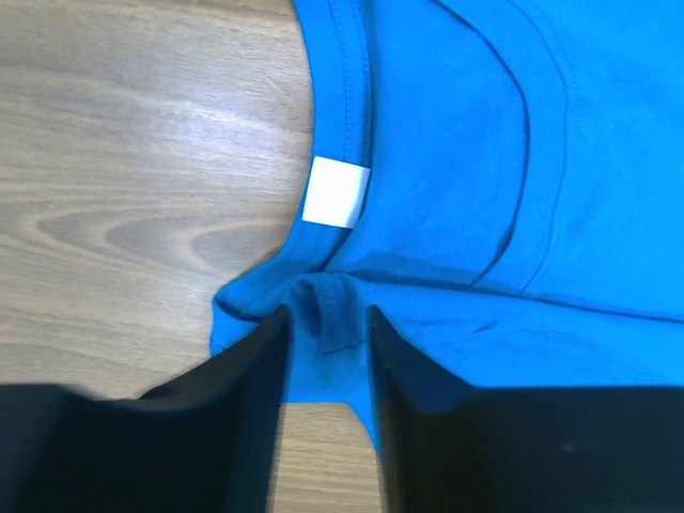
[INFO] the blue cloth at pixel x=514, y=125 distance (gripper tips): 10.6 cm.
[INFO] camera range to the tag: 16.9 cm.
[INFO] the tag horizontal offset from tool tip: Right: 0.3 cm.
